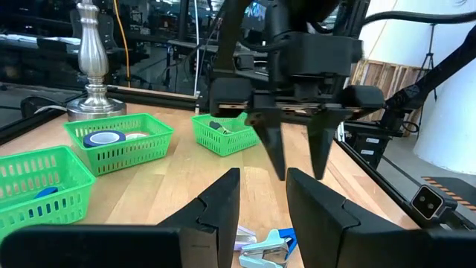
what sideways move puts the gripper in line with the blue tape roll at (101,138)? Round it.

10 in to the left

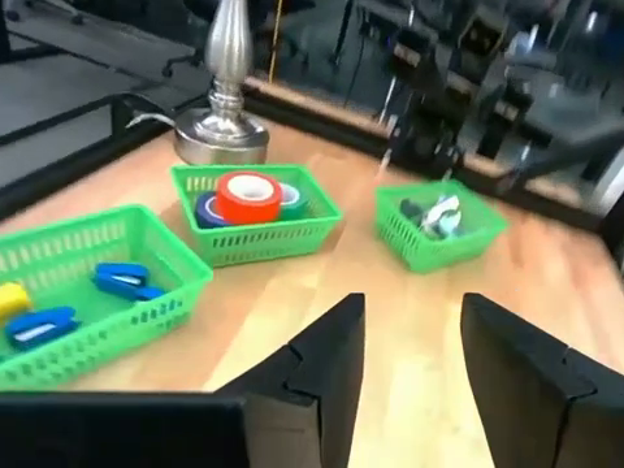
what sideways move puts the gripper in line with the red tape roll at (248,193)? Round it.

5 in to the left

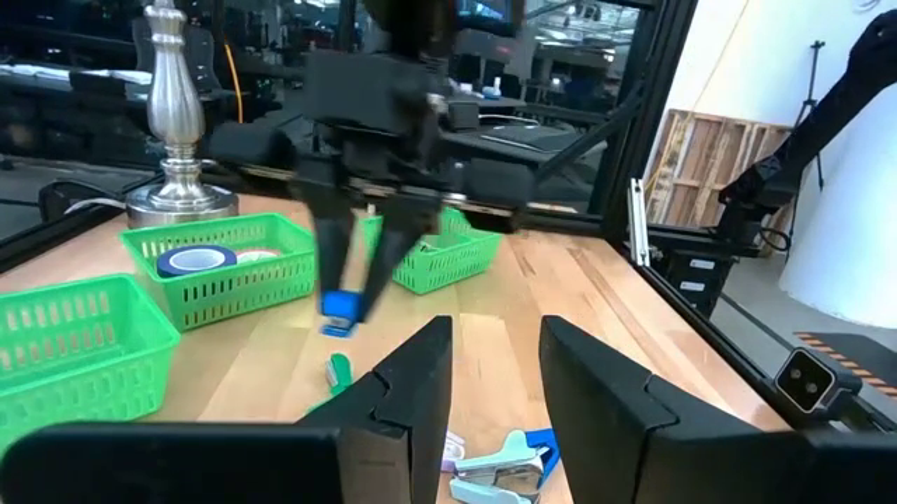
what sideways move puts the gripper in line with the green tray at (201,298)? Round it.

9 in to the left

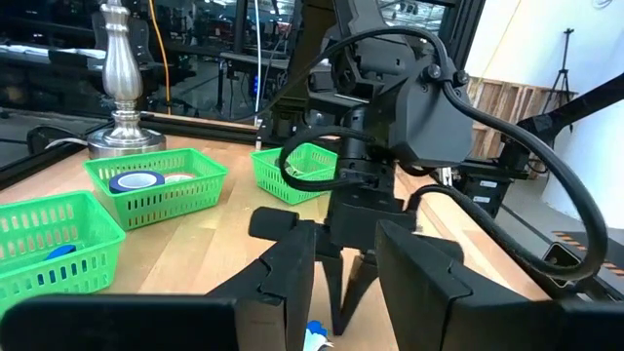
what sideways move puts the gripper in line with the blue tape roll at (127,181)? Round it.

10 in to the left

